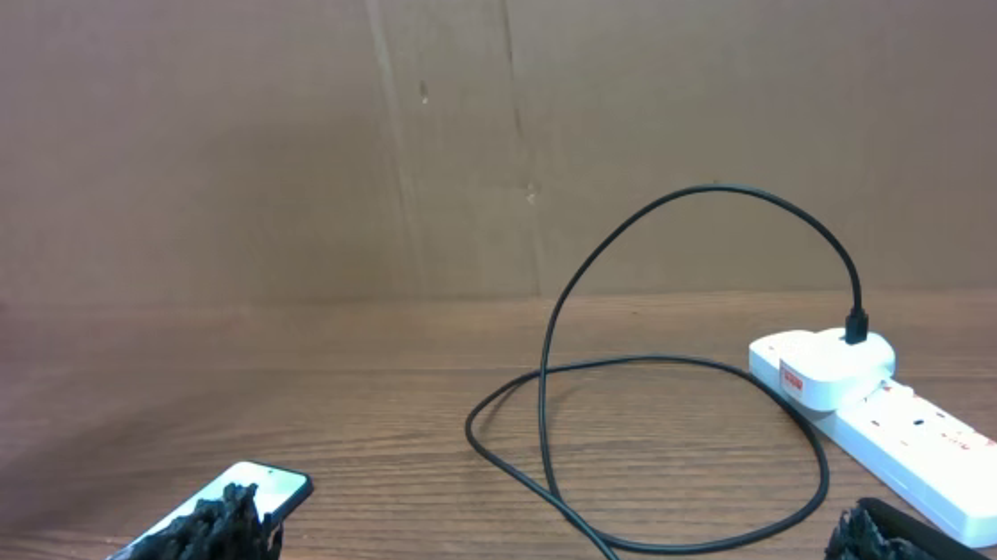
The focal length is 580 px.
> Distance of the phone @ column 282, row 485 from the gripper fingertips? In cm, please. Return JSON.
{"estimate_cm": 36.4}
